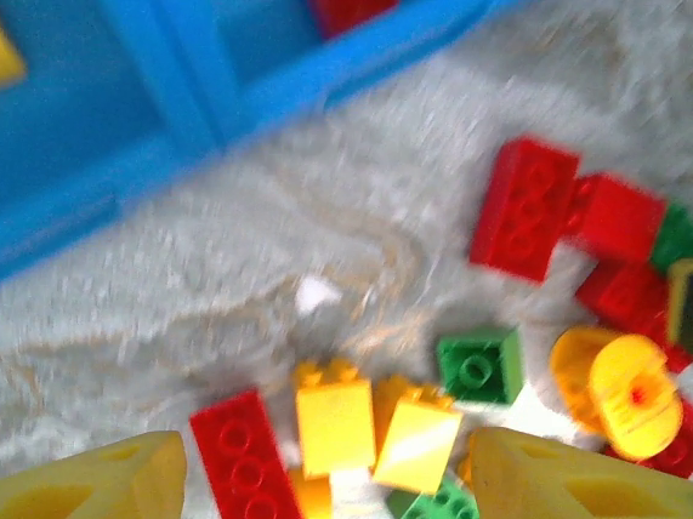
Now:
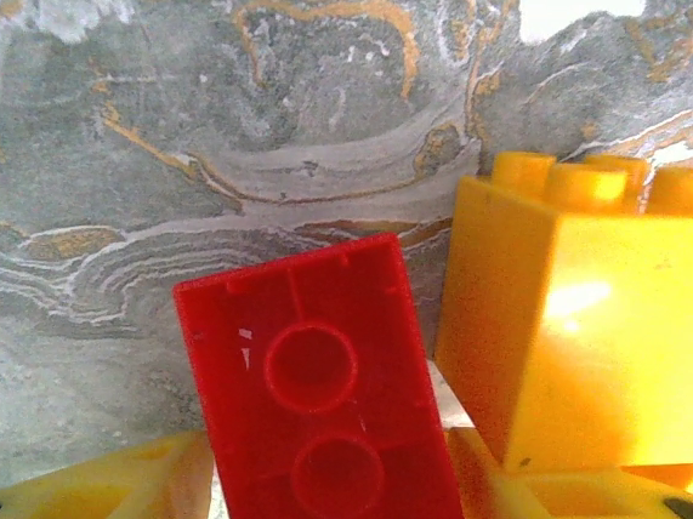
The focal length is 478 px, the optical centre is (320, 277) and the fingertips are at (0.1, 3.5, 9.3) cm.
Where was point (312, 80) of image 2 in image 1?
[229, 337]
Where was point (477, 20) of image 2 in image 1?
[283, 309]
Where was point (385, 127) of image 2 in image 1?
[258, 349]
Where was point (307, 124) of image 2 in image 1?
[229, 352]
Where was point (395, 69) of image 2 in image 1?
[258, 329]
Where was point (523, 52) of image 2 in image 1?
[302, 317]
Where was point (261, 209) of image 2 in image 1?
[216, 385]
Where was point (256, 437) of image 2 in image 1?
[220, 467]
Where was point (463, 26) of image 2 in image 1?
[279, 312]
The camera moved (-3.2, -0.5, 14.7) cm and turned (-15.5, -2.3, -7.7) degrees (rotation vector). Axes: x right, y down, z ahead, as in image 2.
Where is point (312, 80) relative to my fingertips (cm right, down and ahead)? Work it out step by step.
Same point in image 1: (229, 337)
Lens distortion: small
Corrected for the turn = (229, 337) rotated by (15.5, 2.3, 7.7) degrees = (250, 196)
Disparity in y = 196 - 80 = 116 px
Pixels from centre = 196 - 277 = -81 px
Depth = (focal length * move down - pixels from centre * move ahead) / disparity = (478 * (-0.5) - (-81) * 14.7) / 116 = (-239 - (-1190.7)) / 116 = 951.7 / 116 = 8.2 cm
Right of the camera = (x - centre x) * depth / focal length = (312 - 320) * 8.2 / 478 = -0.1 cm
Down from the camera = (y - centre y) * depth / focal length = (80 - 277) * 8.2 / 478 = -3.4 cm
Offset = (right, down, depth) - fingertips = (-0.1, -3.4, 8.2) - (0.1, 3.5, 9.3) = (-0.2, -6.9, -1.1) cm
Is that point where the fingertips would close? no
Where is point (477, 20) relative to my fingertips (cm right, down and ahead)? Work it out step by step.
Same point in image 1: (283, 309)
Lens distortion: small
Corrected for the turn = (283, 309) rotated by (15.5, 2.3, 7.7) degrees = (307, 175)
Disparity in x = 307 - 477 = -170 px
Pixels from centre = 307 - 320 = -13 px
Depth = (focal length * move right - pixels from centre * move ahead) / disparity = (478 * (-3.2) - (-13) * 14.7) / (-170) = (-1529.6 - (-191.1)) / (-170) = -1338.5 / (-170) = 7.9 cm
Right of the camera = (x - centre x) * depth / focal length = (477 - 320) * 7.9 / 478 = 2.6 cm
Down from the camera = (y - centre y) * depth / focal length = (20 - 277) * 7.9 / 478 = -4.2 cm
Offset = (right, down, depth) - fingertips = (2.6, -4.2, 7.9) - (0.1, 3.5, 9.3) = (2.5, -7.7, -1.4) cm
Is that point where the fingertips would close? no
